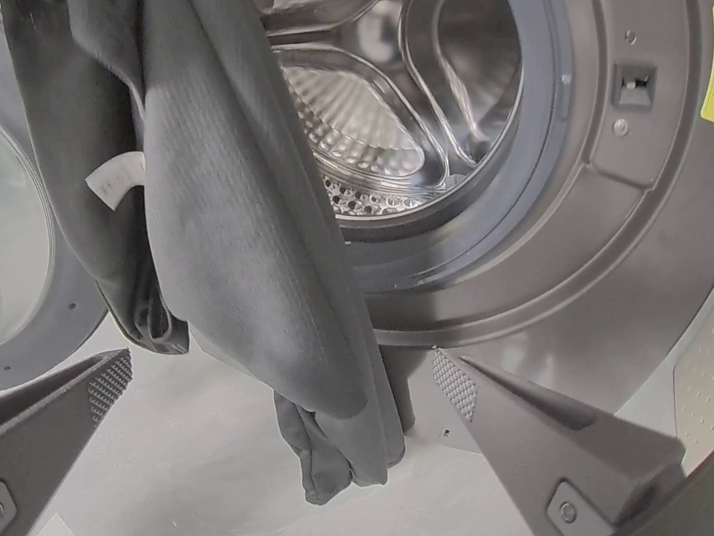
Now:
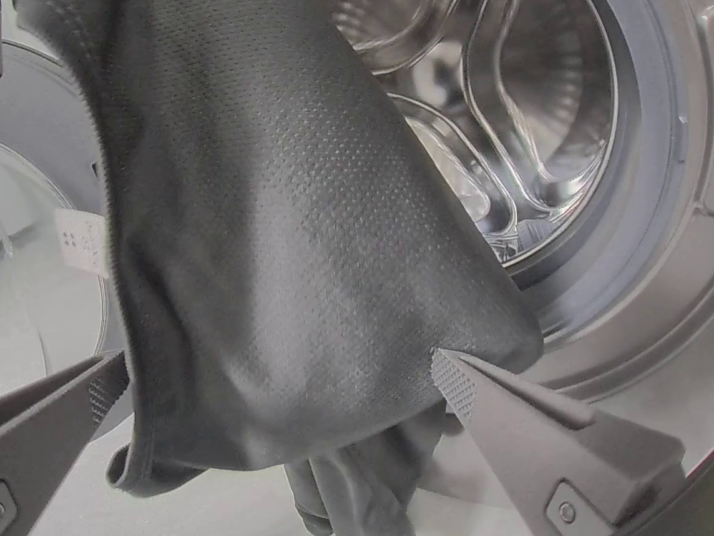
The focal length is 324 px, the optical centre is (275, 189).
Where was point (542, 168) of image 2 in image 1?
[474, 128]
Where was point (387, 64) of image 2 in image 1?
[333, 18]
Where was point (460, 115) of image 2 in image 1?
[399, 72]
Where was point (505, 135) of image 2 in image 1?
[443, 95]
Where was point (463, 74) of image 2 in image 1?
[401, 33]
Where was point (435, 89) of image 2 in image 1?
[380, 46]
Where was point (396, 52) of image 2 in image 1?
[342, 6]
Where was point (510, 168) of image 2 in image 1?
[444, 125]
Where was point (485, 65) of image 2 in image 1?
[424, 26]
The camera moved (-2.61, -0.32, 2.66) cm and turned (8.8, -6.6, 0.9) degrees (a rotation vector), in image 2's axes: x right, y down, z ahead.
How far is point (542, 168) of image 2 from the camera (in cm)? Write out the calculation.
Match in image 1: (474, 128)
Lens distortion: too large to triangulate
Estimated depth ≈ 36.3 cm
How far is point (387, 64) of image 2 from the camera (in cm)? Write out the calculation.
Match in image 1: (333, 18)
Lens distortion: too large to triangulate
Estimated depth ≈ 42.1 cm
